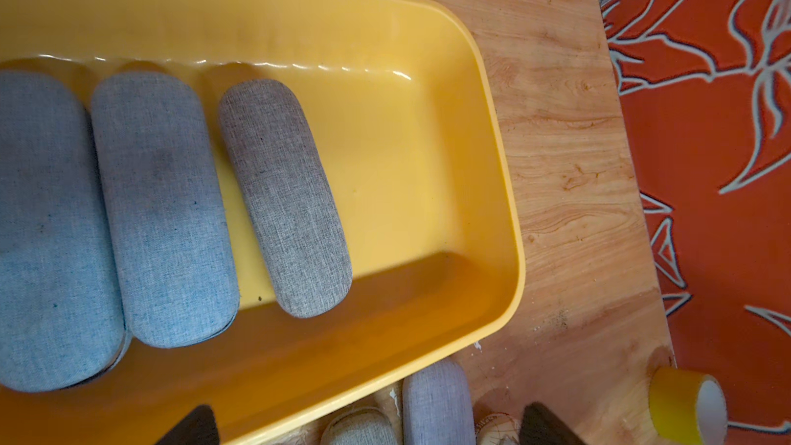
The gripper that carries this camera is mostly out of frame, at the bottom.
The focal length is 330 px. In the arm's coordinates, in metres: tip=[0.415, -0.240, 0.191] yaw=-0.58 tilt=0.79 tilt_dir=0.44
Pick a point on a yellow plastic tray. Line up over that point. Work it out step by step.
Yellow plastic tray: pixel (508, 235)
Spot straight below the gripper: (261, 349)
Gap right in the picture ~ 0.185 m
Gap up in the picture ~ 0.082 m
Picture right, in the arm's axes = (cos(yaw), sin(yaw)) = (cos(-0.58), sin(-0.58)) = (0.836, -0.548)
Picture up, in the arm's axes = (-sin(yaw), cos(yaw)) = (0.548, 0.836)
Move = gap right * picture right + gap up * picture up = 0.185 * (0.836, -0.548) + 0.082 * (0.548, 0.836) = (0.200, -0.033) m
New position = tip + move = (0.415, -0.240) + (0.200, -0.033) = (0.615, -0.273) m
Length of the move = sqrt(0.200**2 + (-0.033)**2) = 0.203 m
Lined up already (within 0.02 m)? 0.203 >= 0.02, so no
